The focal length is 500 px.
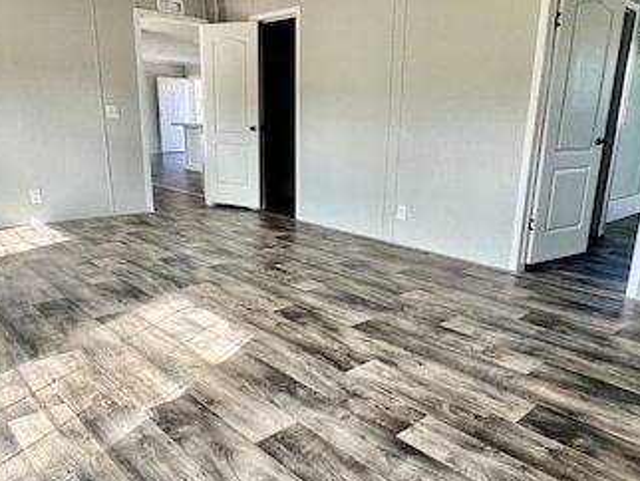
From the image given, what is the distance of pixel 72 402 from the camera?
2.10m

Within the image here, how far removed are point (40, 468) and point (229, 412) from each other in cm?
68

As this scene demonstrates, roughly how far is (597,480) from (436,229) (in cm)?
295

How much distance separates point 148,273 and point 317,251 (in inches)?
57.7

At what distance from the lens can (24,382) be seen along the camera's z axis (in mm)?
2259

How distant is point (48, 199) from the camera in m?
5.34

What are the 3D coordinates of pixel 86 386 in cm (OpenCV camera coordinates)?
(-104, 66, 222)

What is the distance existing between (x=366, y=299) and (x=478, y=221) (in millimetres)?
1401

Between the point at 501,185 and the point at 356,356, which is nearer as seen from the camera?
the point at 356,356

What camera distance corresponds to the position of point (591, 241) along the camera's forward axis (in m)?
4.97

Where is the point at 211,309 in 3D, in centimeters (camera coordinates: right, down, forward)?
(-67, 44, 313)

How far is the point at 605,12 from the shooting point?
394cm

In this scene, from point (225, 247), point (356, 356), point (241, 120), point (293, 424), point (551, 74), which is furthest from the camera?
point (241, 120)

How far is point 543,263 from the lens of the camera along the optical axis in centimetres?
415

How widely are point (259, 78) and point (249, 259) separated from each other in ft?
8.91

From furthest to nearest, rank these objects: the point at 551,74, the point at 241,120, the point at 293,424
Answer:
the point at 241,120 → the point at 551,74 → the point at 293,424

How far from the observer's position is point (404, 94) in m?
4.53

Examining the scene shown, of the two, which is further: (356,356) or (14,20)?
(14,20)

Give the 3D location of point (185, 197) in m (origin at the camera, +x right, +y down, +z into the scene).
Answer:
(-1.87, -0.57, 7.13)

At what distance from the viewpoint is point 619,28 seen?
414 centimetres

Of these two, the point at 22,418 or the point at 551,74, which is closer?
the point at 22,418

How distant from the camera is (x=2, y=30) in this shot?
4836 mm

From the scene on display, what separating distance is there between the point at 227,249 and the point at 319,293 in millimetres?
1390
